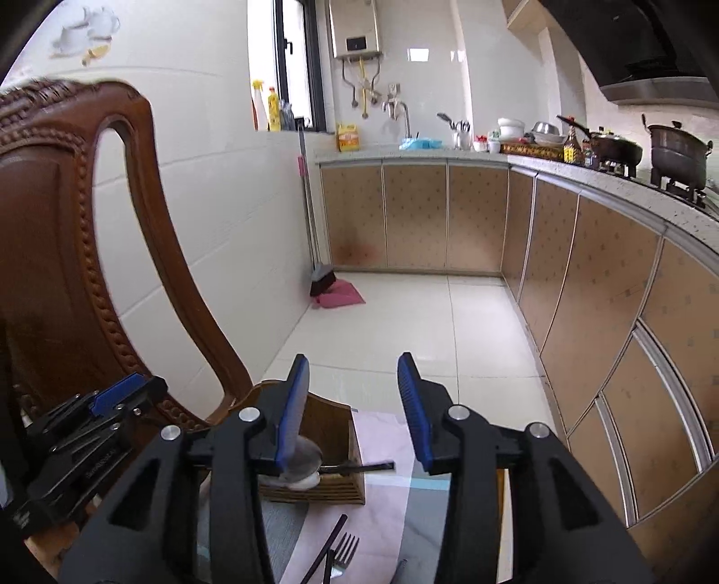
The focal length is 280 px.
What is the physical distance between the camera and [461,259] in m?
1.676

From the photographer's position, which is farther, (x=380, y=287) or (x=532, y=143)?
(x=380, y=287)

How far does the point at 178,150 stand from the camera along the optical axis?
593 millimetres

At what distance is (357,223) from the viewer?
1733 mm

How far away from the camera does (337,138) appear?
6.196 feet

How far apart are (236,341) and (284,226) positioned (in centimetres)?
57.3

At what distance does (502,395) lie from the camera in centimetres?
89.7

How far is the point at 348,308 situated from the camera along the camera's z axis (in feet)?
5.030

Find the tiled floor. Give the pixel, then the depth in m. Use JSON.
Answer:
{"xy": [405, 324], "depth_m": 1.371}

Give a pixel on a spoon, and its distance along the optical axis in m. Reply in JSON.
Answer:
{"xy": [306, 458], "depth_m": 0.172}

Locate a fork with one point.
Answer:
[344, 550]

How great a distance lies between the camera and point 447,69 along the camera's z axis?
1421mm

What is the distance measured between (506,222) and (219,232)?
1.530m

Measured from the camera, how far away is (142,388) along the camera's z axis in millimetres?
149

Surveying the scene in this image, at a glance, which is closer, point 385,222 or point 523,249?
point 523,249

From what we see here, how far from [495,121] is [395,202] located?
87.4 cm

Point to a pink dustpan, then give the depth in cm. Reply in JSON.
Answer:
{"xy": [337, 294], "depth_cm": 155.0}

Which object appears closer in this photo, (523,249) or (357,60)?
(523,249)

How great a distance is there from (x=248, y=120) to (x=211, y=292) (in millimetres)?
676

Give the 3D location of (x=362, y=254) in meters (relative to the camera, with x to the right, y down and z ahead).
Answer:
(0.044, -0.260, 1.842)

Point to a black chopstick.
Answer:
(360, 468)

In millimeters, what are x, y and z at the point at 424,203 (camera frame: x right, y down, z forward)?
(409, -534, 1557)
